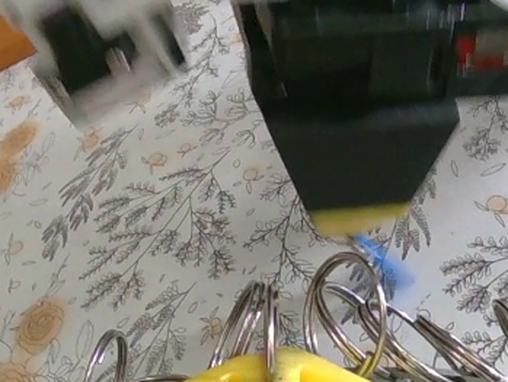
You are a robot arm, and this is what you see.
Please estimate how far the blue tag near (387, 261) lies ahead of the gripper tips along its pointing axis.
Approximately 15.1 centimetres

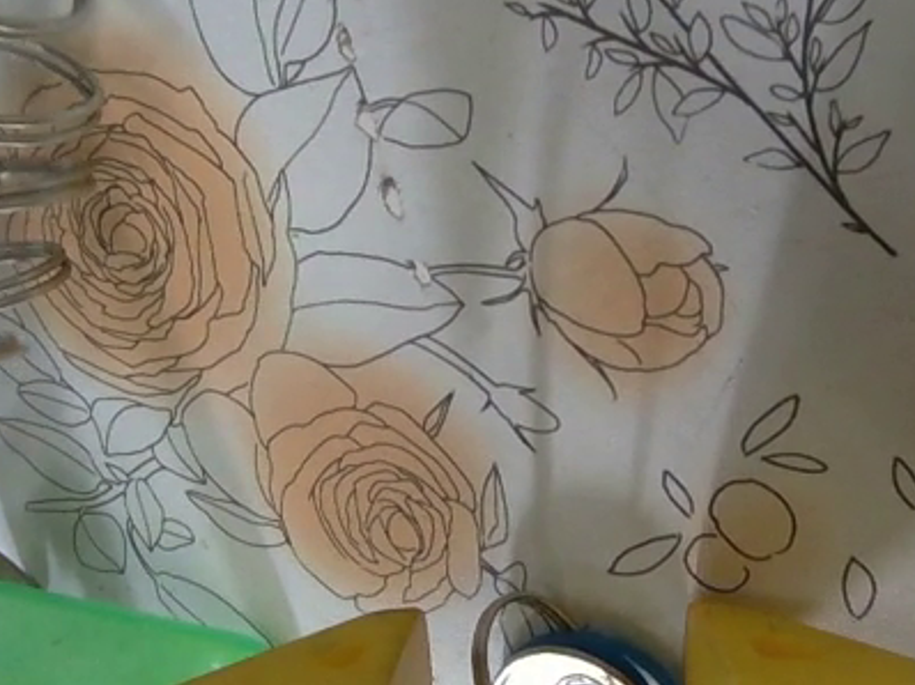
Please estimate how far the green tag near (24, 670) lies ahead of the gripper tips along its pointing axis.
Approximately 0.6 centimetres

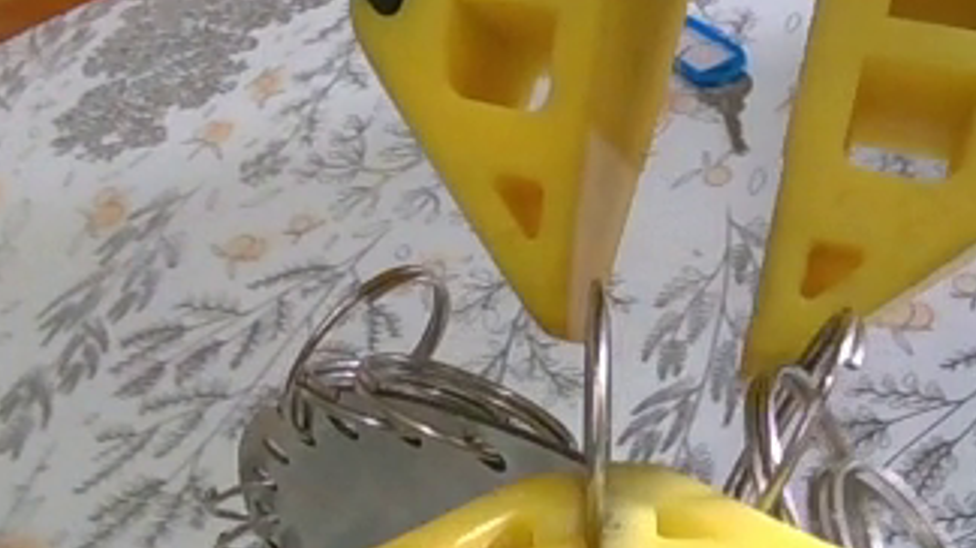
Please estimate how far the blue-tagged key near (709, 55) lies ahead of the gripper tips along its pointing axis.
Approximately 29.4 centimetres

